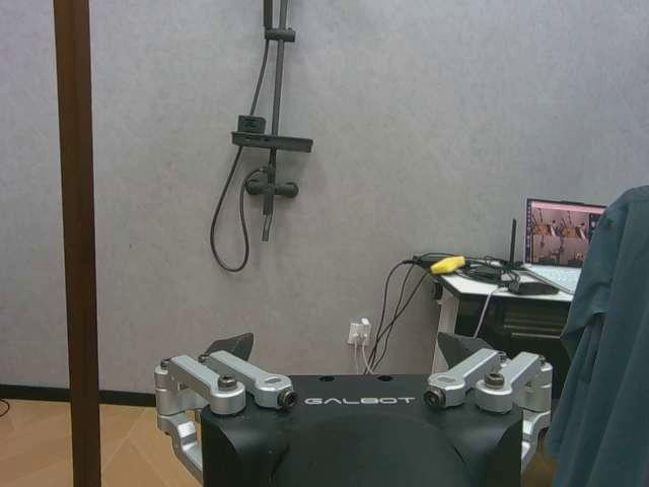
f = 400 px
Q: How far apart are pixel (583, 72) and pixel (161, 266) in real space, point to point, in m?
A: 1.8
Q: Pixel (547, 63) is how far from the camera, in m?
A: 1.5
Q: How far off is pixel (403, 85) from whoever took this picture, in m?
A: 1.5
